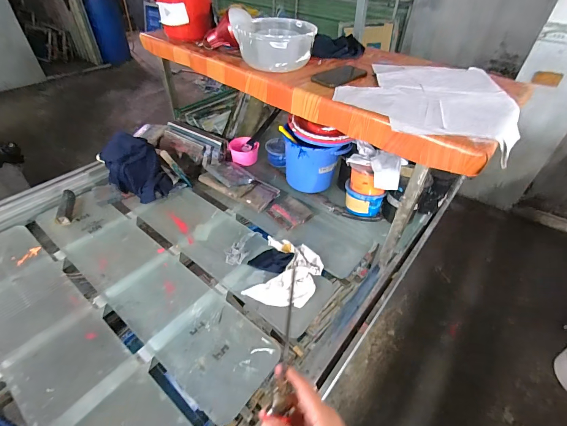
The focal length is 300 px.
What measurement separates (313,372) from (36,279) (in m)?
0.783

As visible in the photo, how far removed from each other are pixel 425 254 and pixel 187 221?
1.632m

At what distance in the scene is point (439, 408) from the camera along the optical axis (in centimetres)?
137.7

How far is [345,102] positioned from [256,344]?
612mm

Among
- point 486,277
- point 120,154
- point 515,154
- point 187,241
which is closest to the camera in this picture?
point 187,241

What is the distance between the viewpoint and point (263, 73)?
0.850 metres

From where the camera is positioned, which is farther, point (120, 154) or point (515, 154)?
point (515, 154)

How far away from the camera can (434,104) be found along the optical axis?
707 millimetres

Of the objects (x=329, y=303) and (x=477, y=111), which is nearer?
(x=477, y=111)

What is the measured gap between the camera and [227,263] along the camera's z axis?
2.864 ft

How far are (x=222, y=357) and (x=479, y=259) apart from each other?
1.860 meters

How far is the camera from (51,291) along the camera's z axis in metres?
0.797

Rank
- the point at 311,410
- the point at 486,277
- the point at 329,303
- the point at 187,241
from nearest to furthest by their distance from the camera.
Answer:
the point at 311,410 → the point at 187,241 → the point at 329,303 → the point at 486,277

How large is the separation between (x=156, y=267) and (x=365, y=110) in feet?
2.322

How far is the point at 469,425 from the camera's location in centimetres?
131.4

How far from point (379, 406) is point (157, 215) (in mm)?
1348

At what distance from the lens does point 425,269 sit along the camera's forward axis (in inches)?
77.37

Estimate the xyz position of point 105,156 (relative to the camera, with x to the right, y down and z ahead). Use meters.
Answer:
(-0.615, -0.195, 1.028)

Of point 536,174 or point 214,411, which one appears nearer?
point 214,411

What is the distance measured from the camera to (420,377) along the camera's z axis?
145.8 centimetres

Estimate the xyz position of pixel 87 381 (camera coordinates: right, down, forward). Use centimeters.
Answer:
(-41.8, 36.0, 63.7)

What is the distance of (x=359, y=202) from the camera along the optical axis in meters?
0.937

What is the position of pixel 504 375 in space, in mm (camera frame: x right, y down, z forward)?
(1112, 819, 1503)
